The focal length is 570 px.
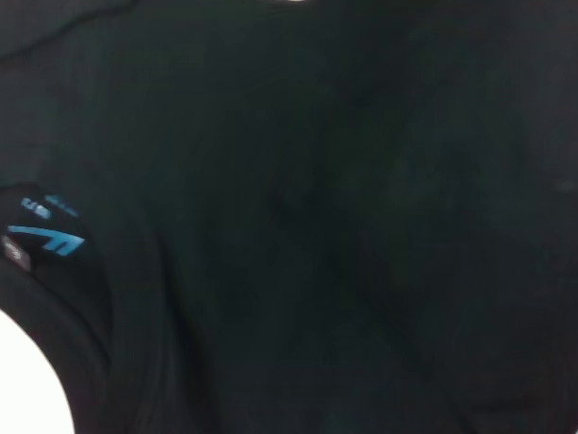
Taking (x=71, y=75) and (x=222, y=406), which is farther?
(x=71, y=75)

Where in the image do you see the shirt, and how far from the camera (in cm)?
(317, 225), 23.2 cm

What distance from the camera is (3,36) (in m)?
0.319

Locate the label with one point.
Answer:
(47, 235)

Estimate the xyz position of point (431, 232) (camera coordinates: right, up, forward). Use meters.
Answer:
(0.054, -0.006, 0.215)

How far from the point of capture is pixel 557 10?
0.688 ft

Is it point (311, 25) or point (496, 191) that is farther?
point (311, 25)

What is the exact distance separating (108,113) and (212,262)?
96 mm

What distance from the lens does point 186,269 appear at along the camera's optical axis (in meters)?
0.251

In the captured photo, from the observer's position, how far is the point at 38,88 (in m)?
0.303

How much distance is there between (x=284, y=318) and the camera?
0.233m

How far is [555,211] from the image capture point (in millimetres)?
200

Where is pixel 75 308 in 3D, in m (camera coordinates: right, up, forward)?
(-0.099, -0.042, 0.269)

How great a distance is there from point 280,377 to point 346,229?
2.58 inches

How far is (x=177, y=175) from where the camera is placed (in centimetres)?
26.0

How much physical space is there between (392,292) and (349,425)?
0.053 metres

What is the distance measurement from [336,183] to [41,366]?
16.3cm

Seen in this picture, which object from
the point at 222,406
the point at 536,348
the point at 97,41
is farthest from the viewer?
the point at 97,41

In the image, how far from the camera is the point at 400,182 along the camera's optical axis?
0.221 m
